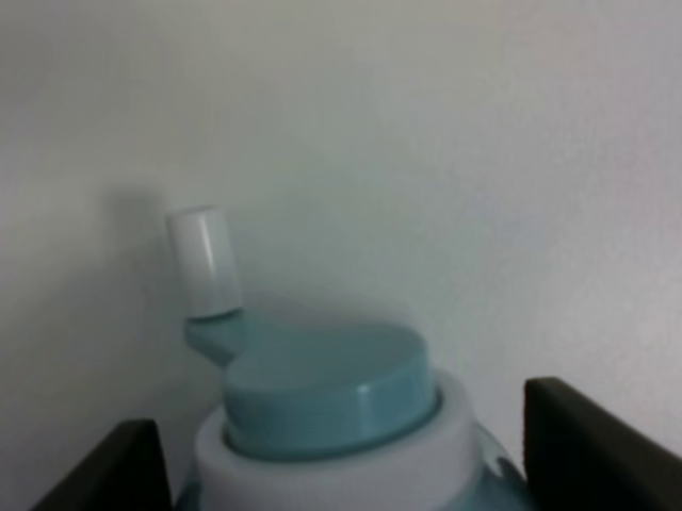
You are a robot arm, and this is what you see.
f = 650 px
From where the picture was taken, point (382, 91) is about 14.2 cm away.
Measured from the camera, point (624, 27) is 14.5 cm away.
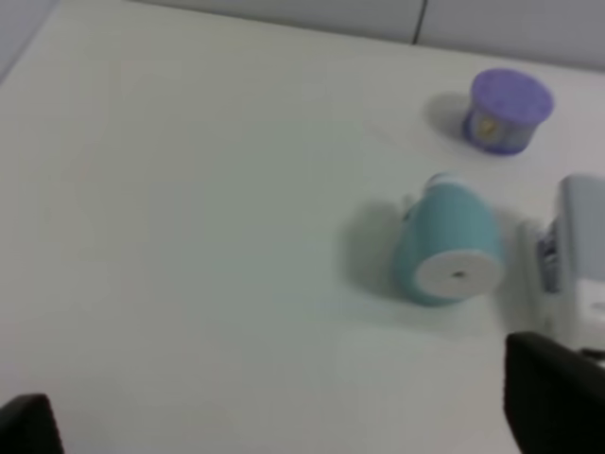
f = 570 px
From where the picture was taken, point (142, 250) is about 42.9 cm away.
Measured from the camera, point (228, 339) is 38.8 cm away.
